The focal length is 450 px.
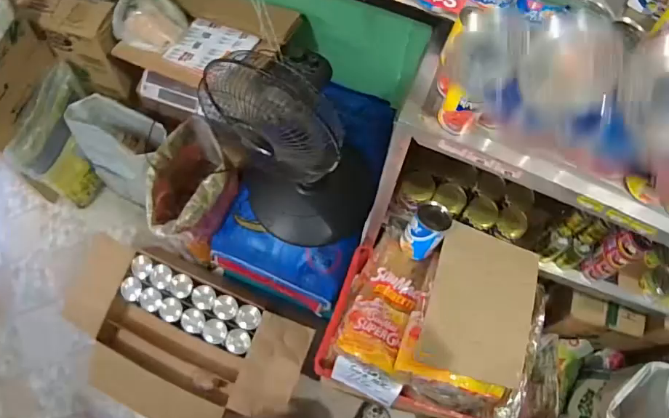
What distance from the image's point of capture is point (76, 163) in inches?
53.98

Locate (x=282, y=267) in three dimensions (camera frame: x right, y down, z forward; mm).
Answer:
(-143, 161, 1226)

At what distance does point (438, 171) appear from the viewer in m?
0.943

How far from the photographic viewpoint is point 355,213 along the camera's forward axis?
120.1cm

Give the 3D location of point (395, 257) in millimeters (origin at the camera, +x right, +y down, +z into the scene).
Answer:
(124, 100, 903)

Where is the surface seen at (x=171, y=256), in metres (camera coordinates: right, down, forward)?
(-0.586, 0.174, 1.522)

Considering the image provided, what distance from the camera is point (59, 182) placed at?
1.449 metres

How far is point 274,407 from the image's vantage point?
114.6cm

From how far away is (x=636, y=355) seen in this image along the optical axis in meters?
1.044

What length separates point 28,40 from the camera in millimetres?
1161

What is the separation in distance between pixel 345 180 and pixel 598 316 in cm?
76.3

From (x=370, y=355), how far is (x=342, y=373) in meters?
0.126

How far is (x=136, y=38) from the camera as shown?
1113 millimetres

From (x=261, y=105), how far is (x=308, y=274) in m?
0.583

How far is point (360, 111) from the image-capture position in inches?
45.94
